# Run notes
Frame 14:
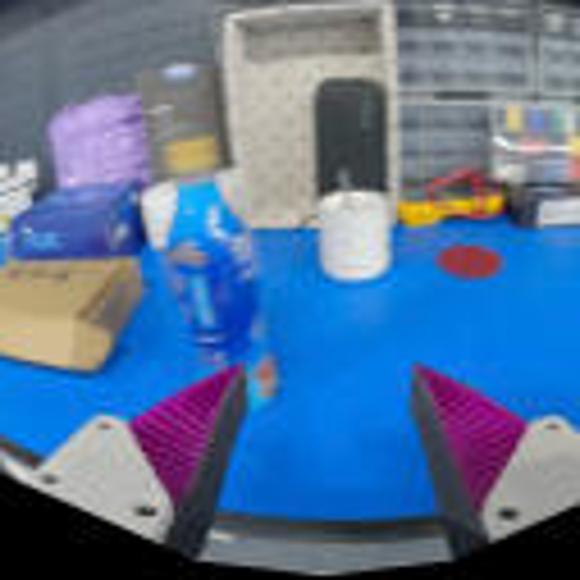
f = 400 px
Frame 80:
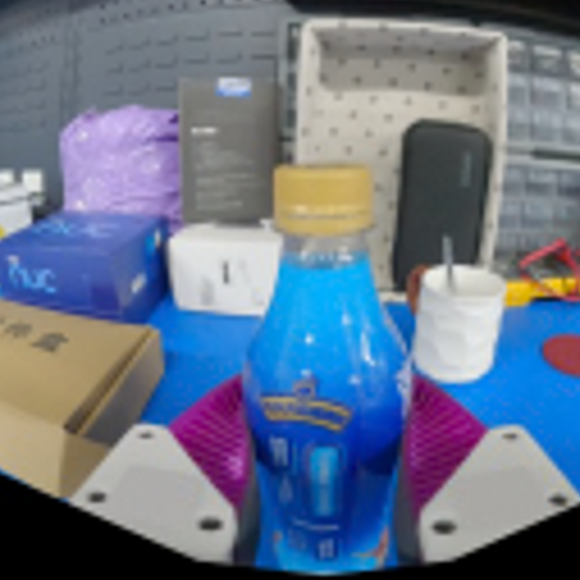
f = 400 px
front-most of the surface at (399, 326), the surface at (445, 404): the surface at (445, 404)
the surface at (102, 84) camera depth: 28.8 inches
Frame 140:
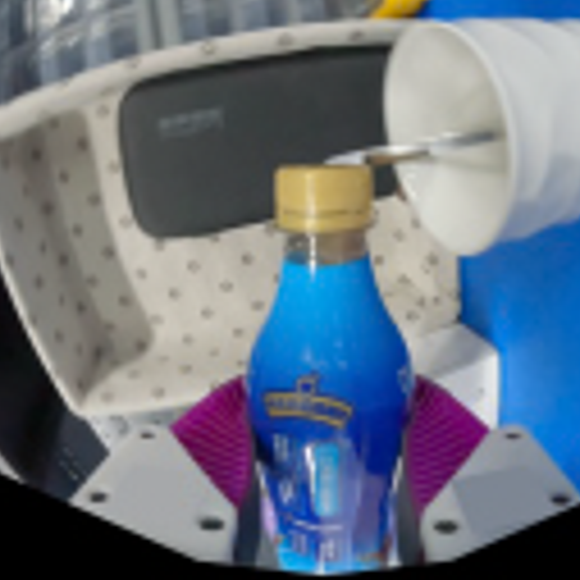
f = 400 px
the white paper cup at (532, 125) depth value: 3.3 inches
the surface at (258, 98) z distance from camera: 8.9 inches
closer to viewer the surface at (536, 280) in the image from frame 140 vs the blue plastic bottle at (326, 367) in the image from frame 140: the blue plastic bottle at (326, 367) in the image from frame 140
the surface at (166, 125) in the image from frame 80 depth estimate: 20.2 inches
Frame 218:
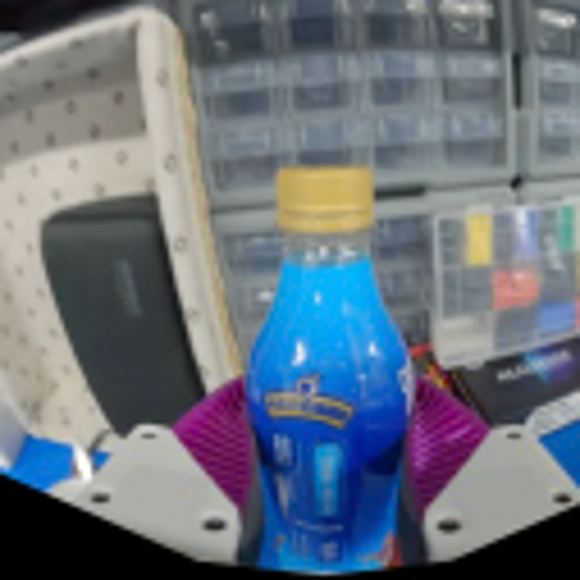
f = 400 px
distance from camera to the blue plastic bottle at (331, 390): 4.0 inches
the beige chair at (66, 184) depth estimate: 11.6 inches
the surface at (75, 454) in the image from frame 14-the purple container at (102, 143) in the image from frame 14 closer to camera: the surface at (75, 454) in the image from frame 14
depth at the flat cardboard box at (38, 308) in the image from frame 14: 14.2 inches
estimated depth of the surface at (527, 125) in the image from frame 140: 3.3 inches
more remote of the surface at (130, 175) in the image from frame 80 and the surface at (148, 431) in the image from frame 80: the surface at (130, 175) in the image from frame 80
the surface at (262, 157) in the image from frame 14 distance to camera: 26.3 inches
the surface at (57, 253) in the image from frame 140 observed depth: 12.2 inches
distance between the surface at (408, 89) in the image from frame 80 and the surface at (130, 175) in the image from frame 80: 16.1 inches
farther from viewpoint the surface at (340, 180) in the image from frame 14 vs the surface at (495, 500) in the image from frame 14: the surface at (340, 180) in the image from frame 14
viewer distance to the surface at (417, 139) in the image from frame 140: 6.1 inches
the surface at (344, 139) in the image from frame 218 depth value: 11.8 inches
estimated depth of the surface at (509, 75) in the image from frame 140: 3.3 inches
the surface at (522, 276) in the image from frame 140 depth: 9.1 inches
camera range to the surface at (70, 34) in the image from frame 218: 6.9 inches
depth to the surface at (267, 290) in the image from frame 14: 19.7 inches
